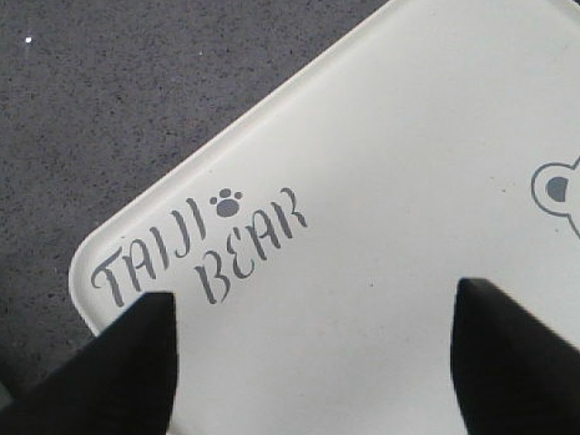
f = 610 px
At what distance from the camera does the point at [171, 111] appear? 42.9 centimetres from the camera.
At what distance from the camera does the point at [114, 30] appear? 45.7 centimetres from the camera.
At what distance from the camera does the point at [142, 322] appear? 10.1 centimetres from the camera.
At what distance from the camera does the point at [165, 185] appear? 40.5 centimetres from the camera.
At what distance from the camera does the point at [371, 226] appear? 38.7 centimetres from the camera.
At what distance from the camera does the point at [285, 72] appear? 42.9 centimetres from the camera.
